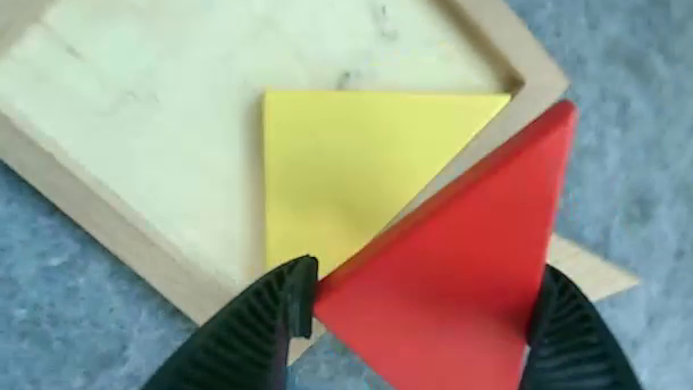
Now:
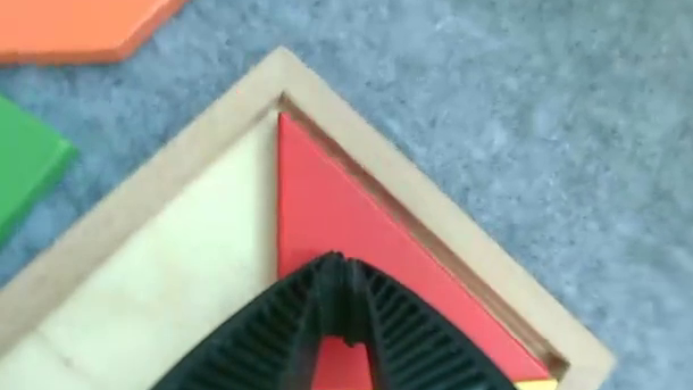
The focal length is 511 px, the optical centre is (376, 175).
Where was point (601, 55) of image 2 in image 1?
out of view
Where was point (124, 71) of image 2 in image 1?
out of view
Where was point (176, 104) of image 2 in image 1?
out of view
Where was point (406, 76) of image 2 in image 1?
out of view
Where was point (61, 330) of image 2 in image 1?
[64, 19]
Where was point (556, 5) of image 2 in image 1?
out of view
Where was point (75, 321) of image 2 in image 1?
[76, 13]
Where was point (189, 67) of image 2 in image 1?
out of view
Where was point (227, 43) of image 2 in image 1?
out of view
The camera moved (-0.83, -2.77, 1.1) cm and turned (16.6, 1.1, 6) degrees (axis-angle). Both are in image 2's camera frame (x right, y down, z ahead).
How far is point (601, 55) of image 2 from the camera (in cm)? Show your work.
Same point in image 1: out of view, so can't triangulate
Depth ≈ 15.3 cm
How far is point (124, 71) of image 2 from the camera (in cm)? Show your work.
Same point in image 1: out of view, so can't triangulate
Depth ≈ 13.0 cm
